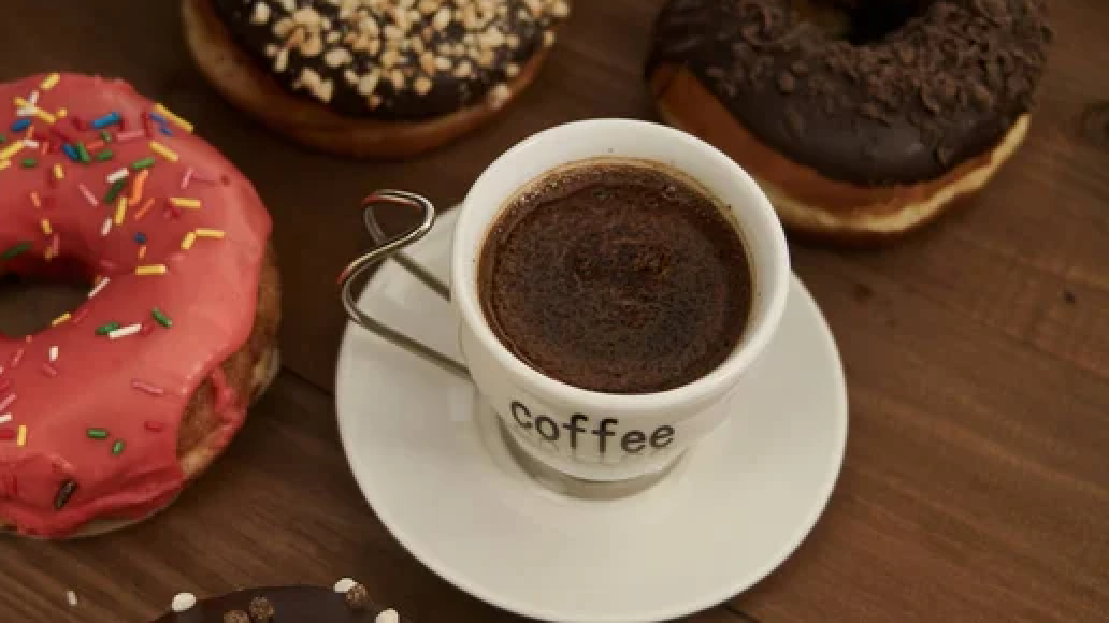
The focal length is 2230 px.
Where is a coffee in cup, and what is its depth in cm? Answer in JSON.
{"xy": [615, 278], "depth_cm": 45.9}
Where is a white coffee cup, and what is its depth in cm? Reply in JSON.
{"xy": [611, 415], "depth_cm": 43.7}
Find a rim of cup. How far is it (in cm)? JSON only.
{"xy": [757, 261], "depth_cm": 45.5}
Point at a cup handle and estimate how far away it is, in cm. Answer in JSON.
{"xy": [405, 263], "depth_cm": 49.9}
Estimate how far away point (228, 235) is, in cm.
50.0
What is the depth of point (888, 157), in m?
0.520
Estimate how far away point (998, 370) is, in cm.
53.1
